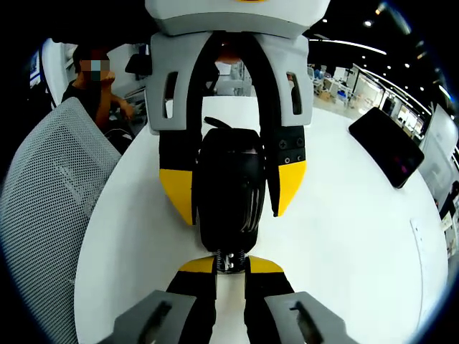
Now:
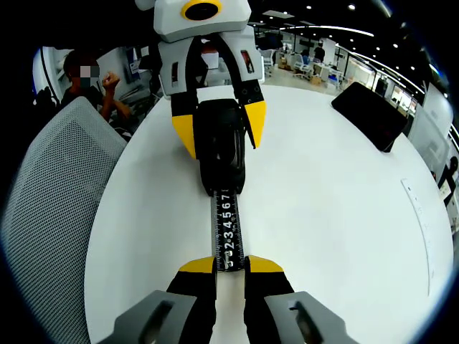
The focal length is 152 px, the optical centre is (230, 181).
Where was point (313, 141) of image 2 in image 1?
[331, 178]
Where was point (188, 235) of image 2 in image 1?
hidden
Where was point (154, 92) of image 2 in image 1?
hidden
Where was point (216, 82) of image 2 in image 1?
[226, 89]
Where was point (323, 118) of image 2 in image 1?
[340, 145]
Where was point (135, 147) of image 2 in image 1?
[129, 162]
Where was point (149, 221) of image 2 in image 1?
[139, 264]
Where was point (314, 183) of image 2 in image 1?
[329, 234]
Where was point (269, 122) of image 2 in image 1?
hidden
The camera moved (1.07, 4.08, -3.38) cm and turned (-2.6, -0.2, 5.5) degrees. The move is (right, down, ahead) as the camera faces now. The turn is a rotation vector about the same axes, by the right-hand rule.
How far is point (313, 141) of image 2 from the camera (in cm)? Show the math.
Match in image 1: (331, 178)
Lens distortion: too large to triangulate
Estimated depth ≈ 23.0 cm
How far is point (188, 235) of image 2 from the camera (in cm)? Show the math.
Match in image 1: hidden, so can't triangulate
Estimated depth ≈ 14.5 cm
